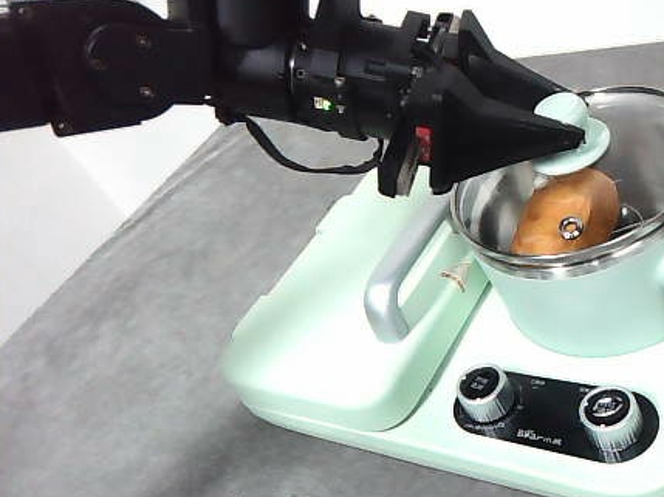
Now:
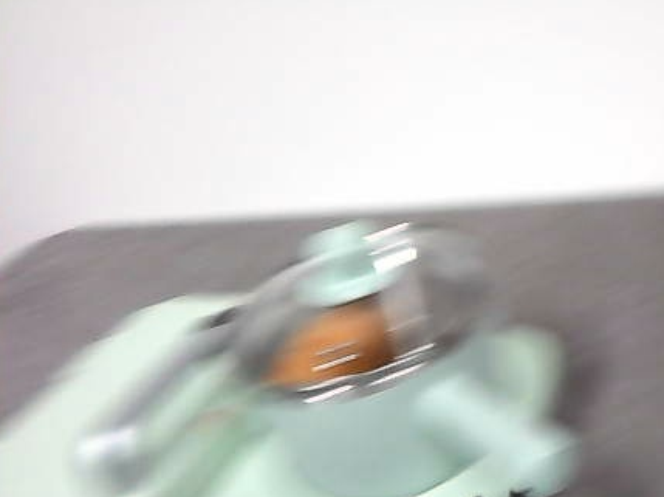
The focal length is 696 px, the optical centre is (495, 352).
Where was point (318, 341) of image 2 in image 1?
[545, 208]
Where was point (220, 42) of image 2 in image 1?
out of view
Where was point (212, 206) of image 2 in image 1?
hidden
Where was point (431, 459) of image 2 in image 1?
[651, 319]
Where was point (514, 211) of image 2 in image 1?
out of view
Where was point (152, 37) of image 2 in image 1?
out of view
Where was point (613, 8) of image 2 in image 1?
out of view
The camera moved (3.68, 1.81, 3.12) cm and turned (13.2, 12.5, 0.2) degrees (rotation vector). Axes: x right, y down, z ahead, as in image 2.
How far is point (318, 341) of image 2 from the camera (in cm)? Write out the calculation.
Match in image 1: (545, 208)
Lens distortion: small
Without the rotation = (545, 208) rotated by (-13.2, -12.5, -0.2) degrees = (392, 371)
Parallax in x = 392 - 318 = 74 px
Pixels from centre = 392 - 495 = -103 px
Depth = (focal length * move right - pixels from centre * move ahead) / parallax = (696 * 3.68 - (-103) * 3.12) / 74 = (2561.28 - (-321.36)) / 74 = 2882.64 / 74 = 39.0 cm
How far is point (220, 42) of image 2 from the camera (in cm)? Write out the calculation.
Match in image 1: out of view, so can't triangulate
Depth ~ 77.9 cm
